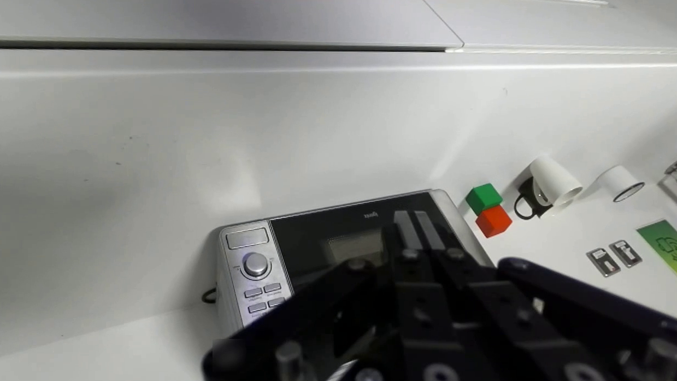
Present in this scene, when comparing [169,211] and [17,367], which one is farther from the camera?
[17,367]

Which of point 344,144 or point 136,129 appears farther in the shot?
point 344,144

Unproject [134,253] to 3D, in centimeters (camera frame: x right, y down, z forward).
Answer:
(-29.8, 9.3, 54.6)

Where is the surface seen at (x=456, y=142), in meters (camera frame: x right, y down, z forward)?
(0.203, -0.082, 0.643)

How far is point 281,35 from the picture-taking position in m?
0.437

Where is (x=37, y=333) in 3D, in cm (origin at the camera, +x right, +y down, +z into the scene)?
(-49.7, 23.6, 61.8)

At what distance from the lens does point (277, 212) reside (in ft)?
1.967

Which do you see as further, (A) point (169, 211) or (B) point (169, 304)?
(B) point (169, 304)

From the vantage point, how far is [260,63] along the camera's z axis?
1.275 feet

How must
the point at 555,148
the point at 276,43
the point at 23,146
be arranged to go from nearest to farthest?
1. the point at 23,146
2. the point at 276,43
3. the point at 555,148

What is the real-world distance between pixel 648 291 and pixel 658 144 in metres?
0.448

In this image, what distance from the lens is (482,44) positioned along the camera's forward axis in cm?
56.8

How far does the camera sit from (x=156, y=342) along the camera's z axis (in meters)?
0.709

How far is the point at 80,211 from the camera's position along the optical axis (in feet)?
1.450

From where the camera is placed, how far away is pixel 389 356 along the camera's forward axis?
0.083 m

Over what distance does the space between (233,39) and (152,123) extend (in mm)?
125

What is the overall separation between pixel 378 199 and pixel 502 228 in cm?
32.5

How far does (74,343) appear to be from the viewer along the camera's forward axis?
0.674 meters

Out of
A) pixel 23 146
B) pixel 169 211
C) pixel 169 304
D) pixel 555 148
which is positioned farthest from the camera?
pixel 555 148

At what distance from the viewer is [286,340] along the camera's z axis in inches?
3.49

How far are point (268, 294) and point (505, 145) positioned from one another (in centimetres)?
51.9

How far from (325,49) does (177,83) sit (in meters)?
0.184

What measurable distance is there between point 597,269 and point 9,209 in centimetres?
137.4
